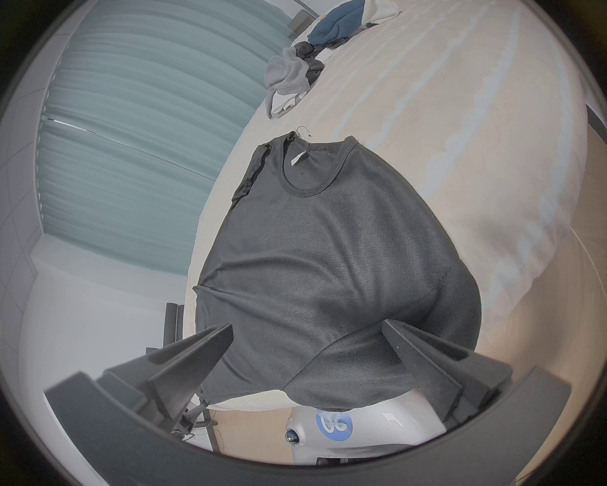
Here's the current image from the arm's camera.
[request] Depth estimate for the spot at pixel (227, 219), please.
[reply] 449 millimeters.
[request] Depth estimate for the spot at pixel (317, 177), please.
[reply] 187 millimeters.
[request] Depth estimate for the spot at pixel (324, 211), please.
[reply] 163 millimeters.
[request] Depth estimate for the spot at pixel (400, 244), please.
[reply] 98 millimeters.
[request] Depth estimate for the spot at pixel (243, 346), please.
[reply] 210 millimeters.
